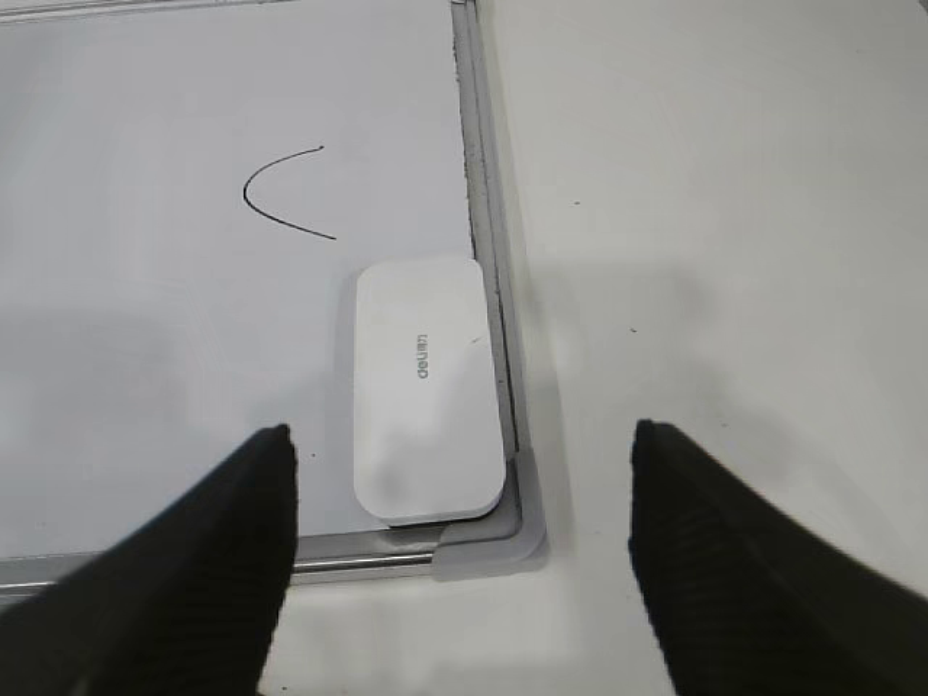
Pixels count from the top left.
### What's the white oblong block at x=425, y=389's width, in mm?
Approx. 66 mm.

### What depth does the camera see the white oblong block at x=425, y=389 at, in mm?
Approx. 315 mm.

